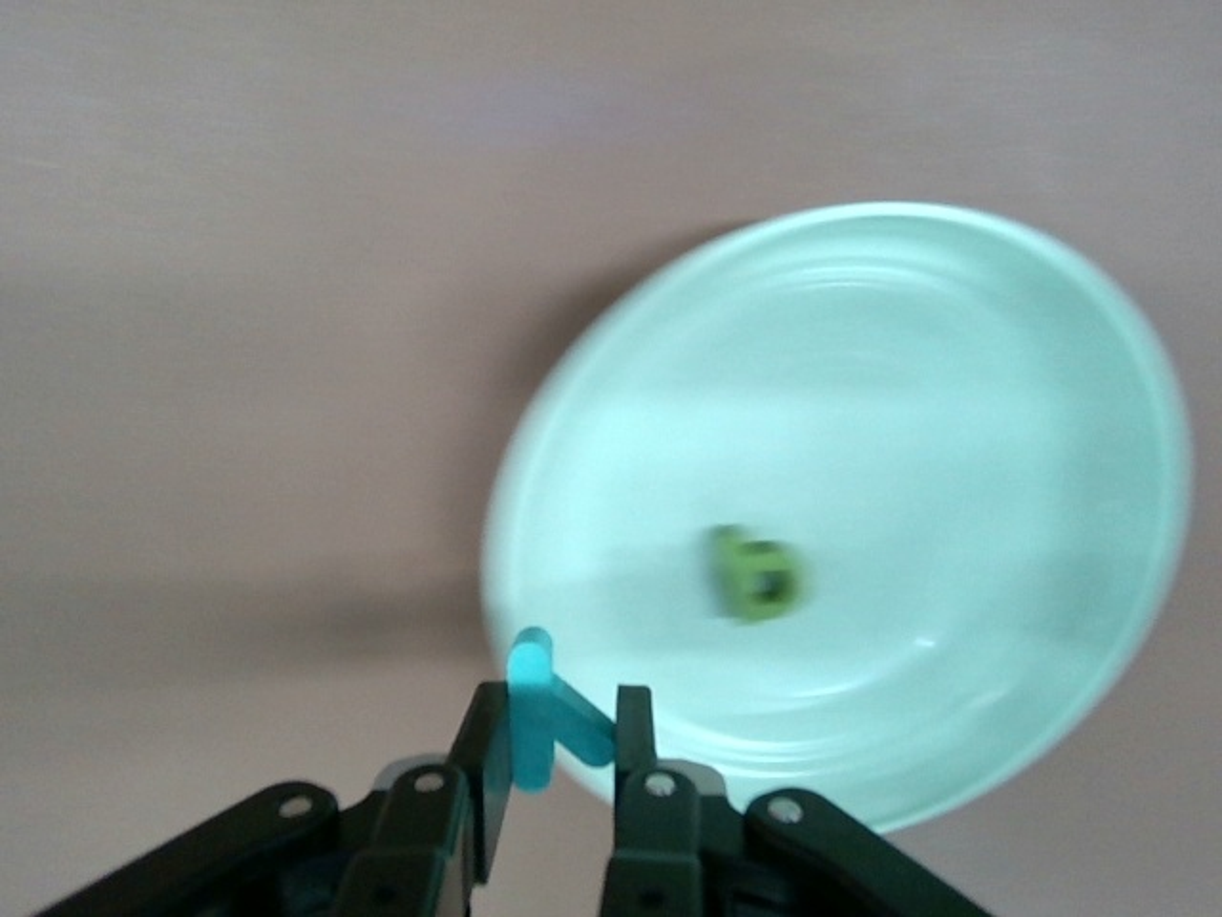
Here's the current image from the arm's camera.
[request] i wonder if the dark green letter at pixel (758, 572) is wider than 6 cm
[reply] no
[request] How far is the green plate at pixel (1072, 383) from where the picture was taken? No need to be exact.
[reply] 21 cm
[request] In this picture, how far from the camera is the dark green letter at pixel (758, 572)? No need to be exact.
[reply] 23 cm
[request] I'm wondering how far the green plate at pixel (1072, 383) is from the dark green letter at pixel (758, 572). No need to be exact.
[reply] 10 cm
